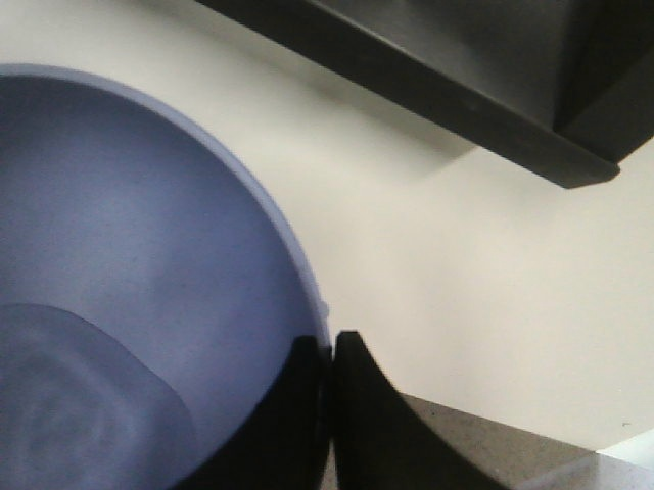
camera range to the surface at [470, 61] (millimetres): 198
camera range to the surface at [401, 206] (millimetres): 346
Distance (the surface at [245, 417], the surface at [3, 373]) (millimetres): 100
camera depth of the surface at [3, 373] (millimetres): 188
camera depth of the surface at [217, 308] (millimetres): 178
the surface at [83, 348] z-depth (millimetres): 195
